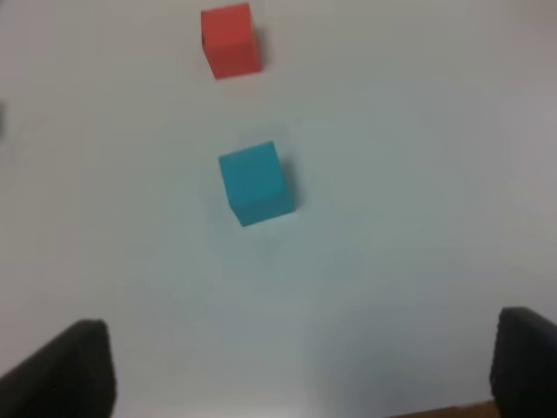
Does the blue cube near (254, 182) stretch wider than 2.9 inches?
Answer:
no
Between the red cube near (231, 38) and the blue cube near (254, 182), which is further from where the shot was taken?
Answer:
red cube
Give me the depth of the white bench near (418, 131). I need it in inches. Leave out the unit.
Answer:
15.3
